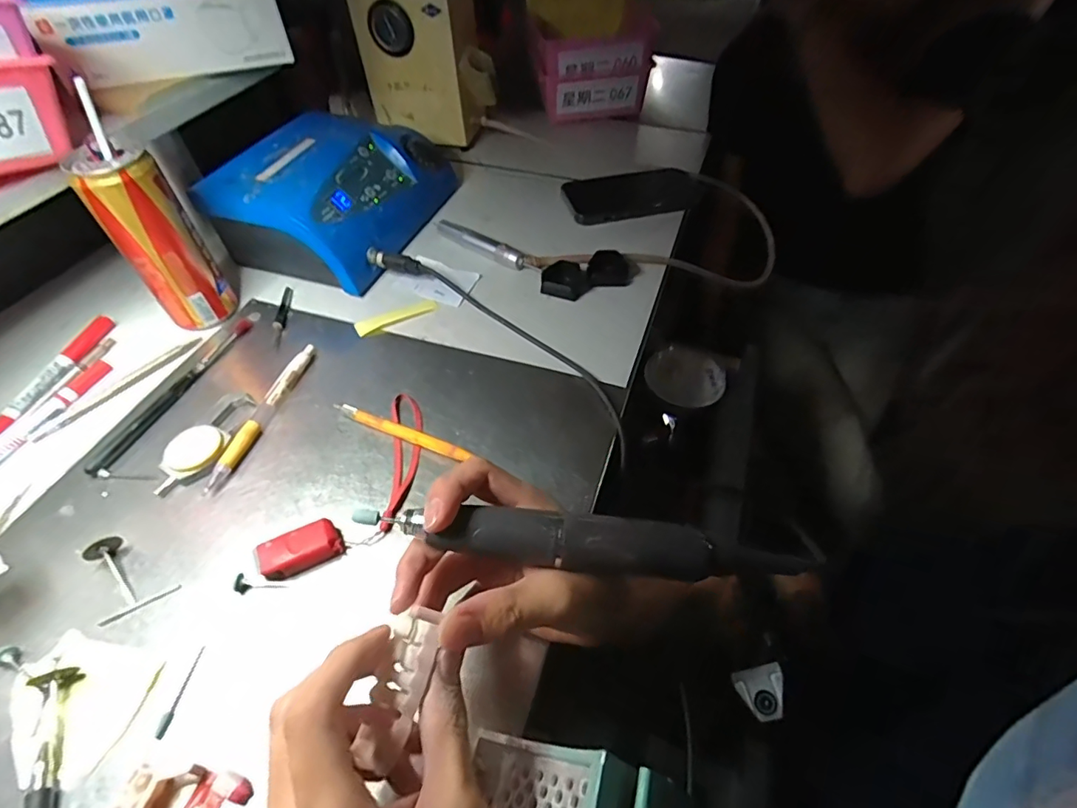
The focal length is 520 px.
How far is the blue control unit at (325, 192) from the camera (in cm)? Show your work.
Edge pixels: (377, 124), (248, 268)
Actual span across the line of sight ~ 20.2 cm
Span in the image = sqrt((377 - 248)**2 + (268 - 124)**2) = 193 px
Depth = focal length * actual span / span in the image = 520 * 20.2 / 193 = 54.4 cm
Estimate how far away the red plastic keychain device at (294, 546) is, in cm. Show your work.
Edge pixels: (258, 567), (341, 533)
Actual span across the line of sight ~ 5.4 cm
Span in the image = sqrt((341 - 258)**2 + (567 - 533)**2) = 90 px
Depth = focal length * actual span / span in the image = 520 * 5.4 / 90 = 31.2 cm
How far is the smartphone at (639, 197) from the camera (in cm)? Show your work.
Edge pixels: (566, 204), (700, 186)
Actual span across the line of sight ~ 15.1 cm
Span in the image = sqrt((700 - 566)**2 + (204 - 186)**2) = 135 px
Depth = focal length * actual span / span in the image = 520 * 15.1 / 135 = 58.2 cm
